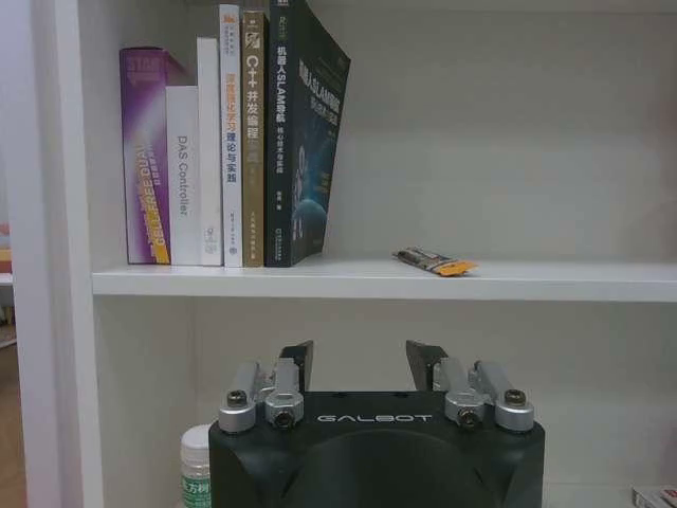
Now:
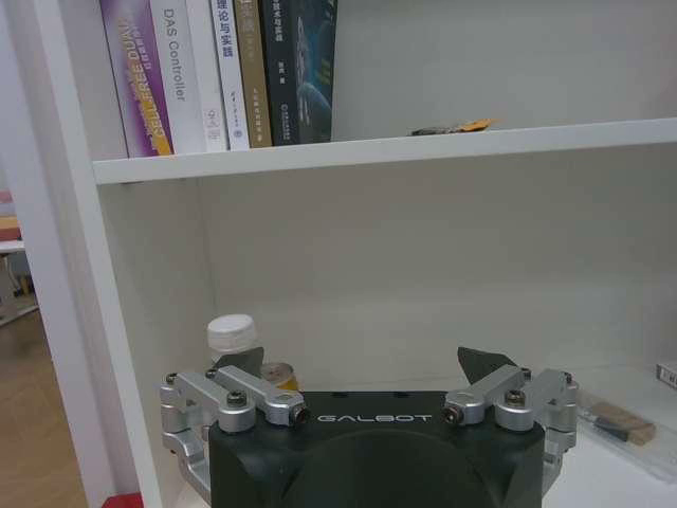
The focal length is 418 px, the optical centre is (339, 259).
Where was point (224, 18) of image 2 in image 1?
[232, 149]
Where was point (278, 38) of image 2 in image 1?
[279, 170]
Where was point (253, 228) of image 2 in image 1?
[241, 317]
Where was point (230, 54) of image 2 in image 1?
[233, 180]
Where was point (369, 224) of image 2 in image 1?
[354, 323]
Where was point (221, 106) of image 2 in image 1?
[220, 225]
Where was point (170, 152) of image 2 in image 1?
[168, 262]
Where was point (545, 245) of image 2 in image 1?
[523, 356]
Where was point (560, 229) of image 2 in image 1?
[538, 342]
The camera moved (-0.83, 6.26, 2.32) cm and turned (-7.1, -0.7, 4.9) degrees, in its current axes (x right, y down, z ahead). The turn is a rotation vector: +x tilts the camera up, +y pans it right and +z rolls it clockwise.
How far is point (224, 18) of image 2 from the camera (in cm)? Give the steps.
Match in image 1: (232, 149)
Lens distortion: small
Corrected for the turn = (232, 149) rotated by (7.1, 0.7, -4.9) degrees = (222, 102)
Shift in y = 102 − 18 = 84 px
Pixels from centre = 102 − 259 = -157 px
Depth = (focal length × move down − pixels from centre × move ahead) ÷ shift = (418 × 6.26 − (-157) × 2.32) ÷ 84 = (2616.68 − (-364.24)) ÷ 84 = 2980.92 ÷ 84 = 35.5 cm
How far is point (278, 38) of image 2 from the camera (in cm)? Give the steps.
Match in image 1: (279, 170)
Lens distortion: small
Corrected for the turn = (279, 170) rotated by (7.1, 0.7, -4.9) degrees = (272, 120)
Shift in y = 120 − 38 = 82 px
Pixels from centre = 120 − 259 = -139 px
Depth = (focal length × move down − pixels from centre × move ahead) ÷ shift = (418 × 6.26 − (-139) × 2.32) ÷ 82 = (2616.68 − (-322.48)) ÷ 82 = 2939.16 ÷ 82 = 35.8 cm
